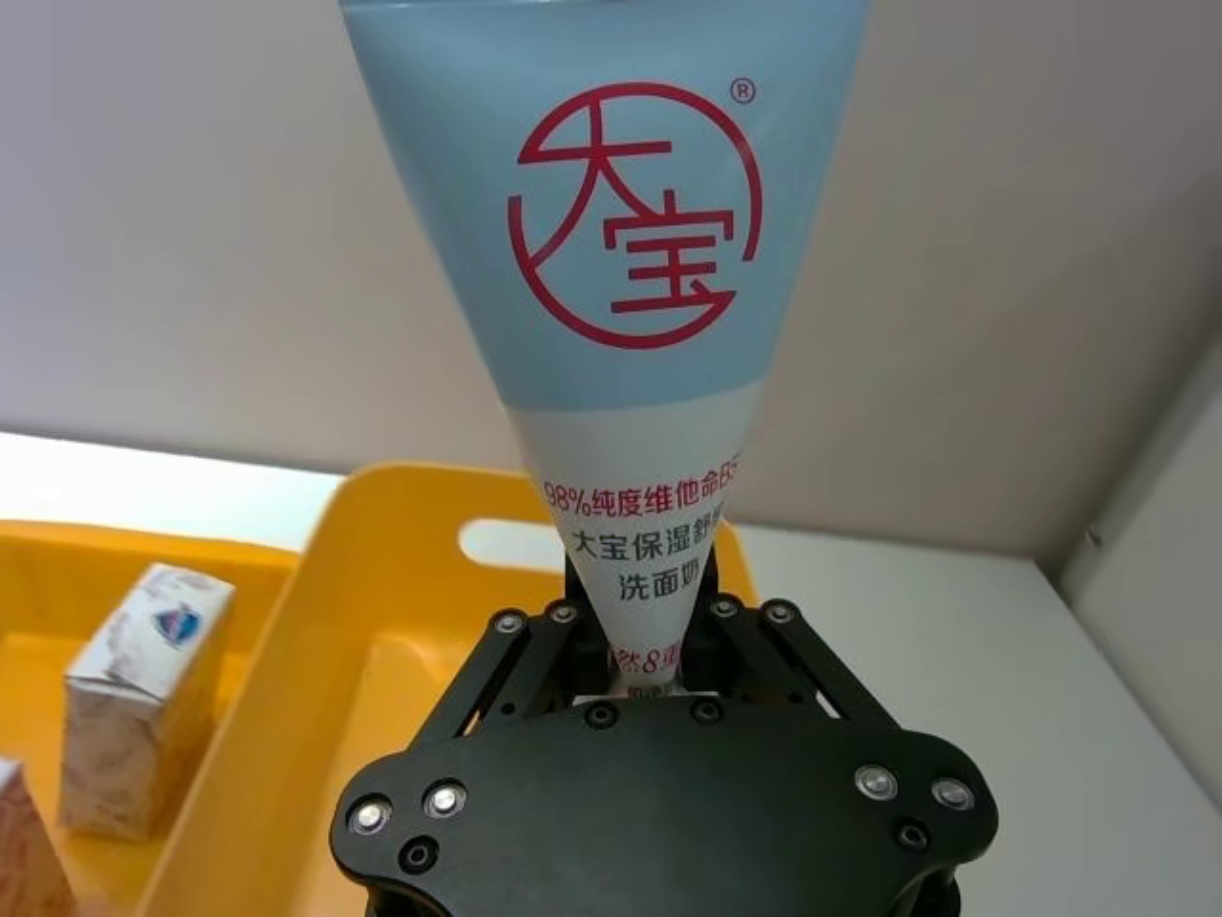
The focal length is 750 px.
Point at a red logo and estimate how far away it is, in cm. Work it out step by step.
Location: (655, 224)
Edge pixels: (634, 83), (634, 348)
Size in the image = 348 - 83 = 265 px
Physical size ≈ 3.7 cm
Depth = focal length · physical size / size in the image = 750 · 3.7 / 265 = 10.5 cm
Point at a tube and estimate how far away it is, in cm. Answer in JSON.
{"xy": [613, 161], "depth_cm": 10.4}
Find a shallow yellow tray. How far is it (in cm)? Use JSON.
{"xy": [384, 610], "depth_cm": 42.2}
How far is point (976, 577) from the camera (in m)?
0.52
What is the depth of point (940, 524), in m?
0.50
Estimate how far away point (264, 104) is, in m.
0.39
